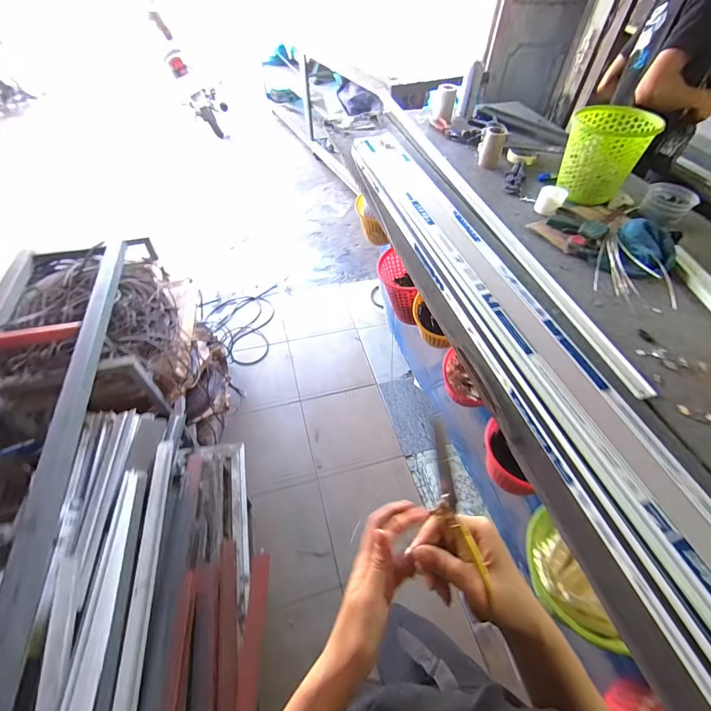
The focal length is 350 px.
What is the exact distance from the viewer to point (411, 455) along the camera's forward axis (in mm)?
1726

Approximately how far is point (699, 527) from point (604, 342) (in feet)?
1.116

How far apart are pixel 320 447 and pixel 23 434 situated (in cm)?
112.1

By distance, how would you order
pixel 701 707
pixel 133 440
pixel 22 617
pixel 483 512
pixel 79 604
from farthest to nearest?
1. pixel 483 512
2. pixel 133 440
3. pixel 79 604
4. pixel 22 617
5. pixel 701 707

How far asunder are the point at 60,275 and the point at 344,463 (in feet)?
4.560

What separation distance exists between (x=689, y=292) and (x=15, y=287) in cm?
189.9

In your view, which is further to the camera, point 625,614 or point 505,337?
point 505,337

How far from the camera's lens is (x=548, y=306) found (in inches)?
30.00

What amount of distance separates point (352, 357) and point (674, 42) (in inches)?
70.91

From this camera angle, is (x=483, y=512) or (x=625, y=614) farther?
(x=483, y=512)

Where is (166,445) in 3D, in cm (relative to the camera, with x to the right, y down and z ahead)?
(-54.2, 25.8, 100.5)

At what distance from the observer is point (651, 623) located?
0.425 m

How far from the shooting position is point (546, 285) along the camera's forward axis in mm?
802

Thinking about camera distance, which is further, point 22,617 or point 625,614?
point 22,617

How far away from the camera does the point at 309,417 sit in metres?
1.864

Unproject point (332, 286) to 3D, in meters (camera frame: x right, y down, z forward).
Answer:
(-0.178, -0.533, 2.702)

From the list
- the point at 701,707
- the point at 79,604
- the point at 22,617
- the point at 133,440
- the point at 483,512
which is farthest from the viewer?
the point at 483,512

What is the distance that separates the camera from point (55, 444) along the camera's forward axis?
29.84 inches

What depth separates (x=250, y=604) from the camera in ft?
2.861

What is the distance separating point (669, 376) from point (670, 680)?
0.470 m

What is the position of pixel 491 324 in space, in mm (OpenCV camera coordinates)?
(272, -63, 699)

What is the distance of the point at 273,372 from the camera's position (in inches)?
80.64

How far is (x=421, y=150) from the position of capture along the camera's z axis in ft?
4.214
